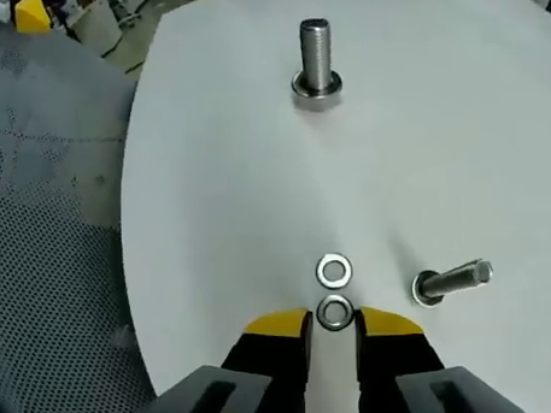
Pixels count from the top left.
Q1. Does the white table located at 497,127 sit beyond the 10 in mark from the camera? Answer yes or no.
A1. No

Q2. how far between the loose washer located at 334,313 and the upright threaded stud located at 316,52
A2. 6.1 in

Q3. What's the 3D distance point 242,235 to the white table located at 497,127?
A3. 8.6 in

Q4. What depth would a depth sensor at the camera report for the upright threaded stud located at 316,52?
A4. 5.5 in

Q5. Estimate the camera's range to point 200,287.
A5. 5.7 in

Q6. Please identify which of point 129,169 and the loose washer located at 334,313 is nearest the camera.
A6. The loose washer located at 334,313

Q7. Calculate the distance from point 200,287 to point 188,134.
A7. 4.8 in

